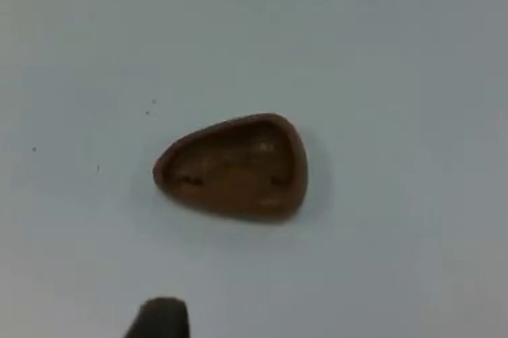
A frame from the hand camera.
> How long is the brown cup at (235, 169) please, in centimetres?
The actual length of the brown cup at (235, 169) is close to 9cm.
